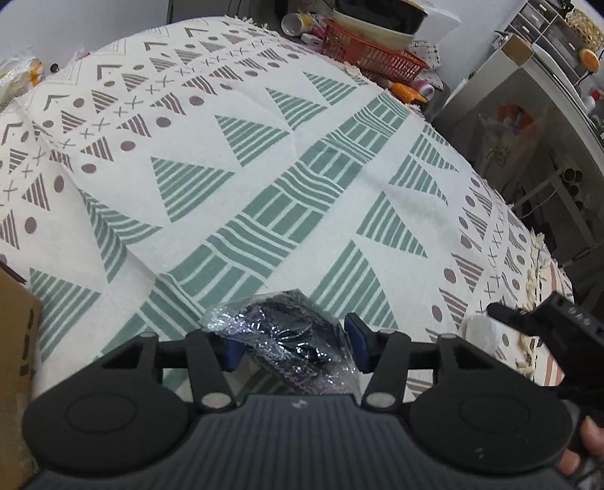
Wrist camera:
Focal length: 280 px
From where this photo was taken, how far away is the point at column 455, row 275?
Approximately 257 mm.
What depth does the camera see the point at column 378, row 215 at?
Approximately 259 mm.
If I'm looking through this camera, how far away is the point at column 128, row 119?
Approximately 238 mm.
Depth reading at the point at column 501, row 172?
Approximately 592 mm.
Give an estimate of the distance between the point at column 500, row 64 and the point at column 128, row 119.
Approximately 509 mm.
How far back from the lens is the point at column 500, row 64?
Approximately 268 mm.
